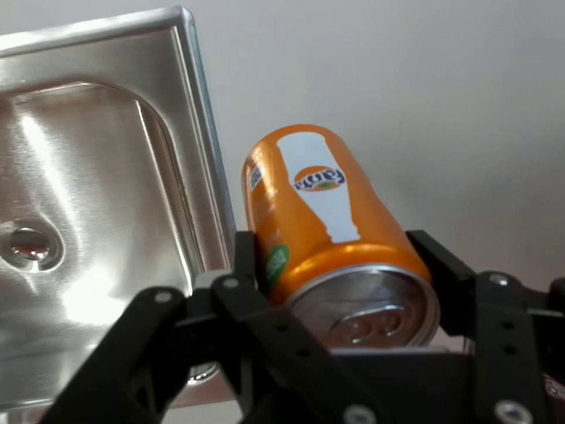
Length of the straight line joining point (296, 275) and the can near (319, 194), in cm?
Measured point to point, point (296, 275) and the can near (319, 194) are 3.6 centimetres apart.
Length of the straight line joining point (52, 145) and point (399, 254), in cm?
Measured point to point, point (52, 145) and point (399, 254) are 23.3 centimetres apart.
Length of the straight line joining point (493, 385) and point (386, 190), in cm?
Measured point to point, point (493, 385) and point (386, 190) are 23.3 centimetres apart.
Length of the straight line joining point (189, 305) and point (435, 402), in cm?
Measured point to point, point (189, 305) and point (435, 402) are 6.6 centimetres apart.
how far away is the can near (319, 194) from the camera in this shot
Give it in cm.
From the lens, the can near (319, 194) is about 15.3 centimetres away.
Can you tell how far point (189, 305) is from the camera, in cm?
Looking through the camera, point (189, 305) is about 11.9 centimetres away.
